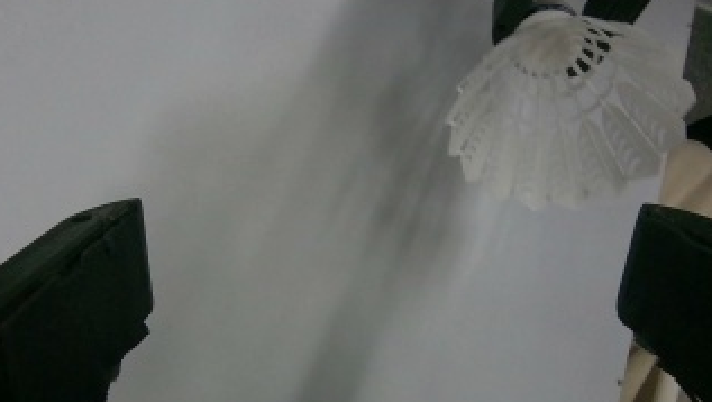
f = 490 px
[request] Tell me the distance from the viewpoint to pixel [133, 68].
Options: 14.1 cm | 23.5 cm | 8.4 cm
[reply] 23.5 cm
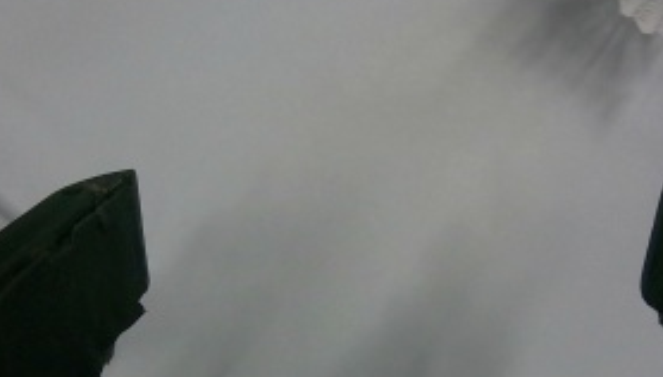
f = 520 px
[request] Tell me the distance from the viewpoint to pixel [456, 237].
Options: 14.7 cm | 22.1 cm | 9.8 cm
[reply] 22.1 cm
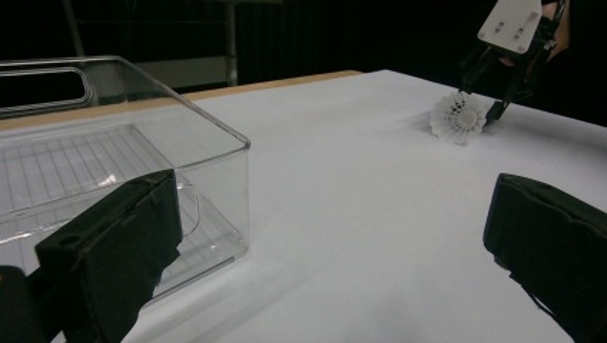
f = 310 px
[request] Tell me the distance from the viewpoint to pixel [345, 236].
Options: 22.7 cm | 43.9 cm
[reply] 22.7 cm
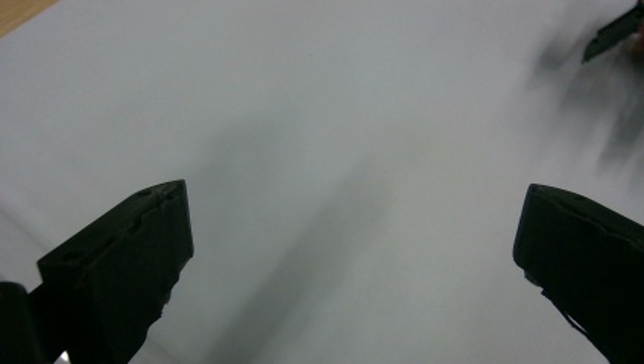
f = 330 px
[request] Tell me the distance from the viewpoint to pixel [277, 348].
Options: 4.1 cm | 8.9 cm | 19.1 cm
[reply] 19.1 cm
